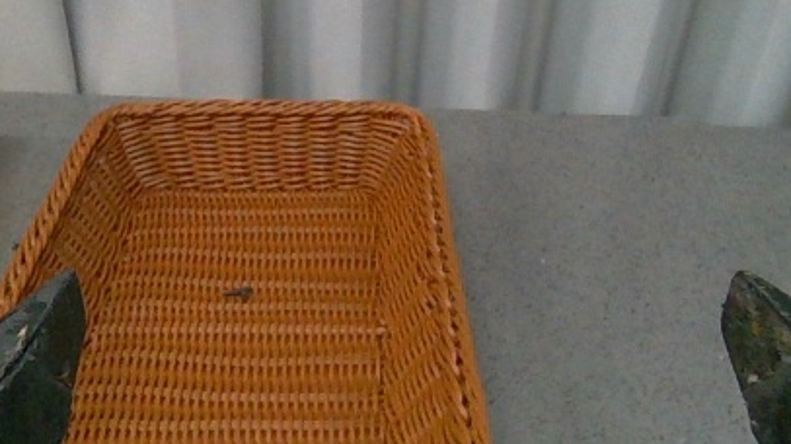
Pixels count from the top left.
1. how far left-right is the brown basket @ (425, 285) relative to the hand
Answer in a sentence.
The lateral offset of the brown basket @ (425, 285) from the gripper fingertips is 47 mm right.
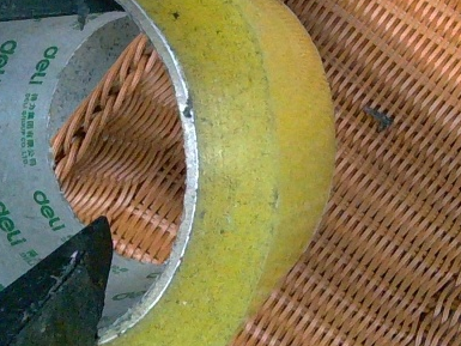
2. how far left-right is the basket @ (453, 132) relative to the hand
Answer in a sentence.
The lateral offset of the basket @ (453, 132) from the gripper fingertips is 100 mm right.
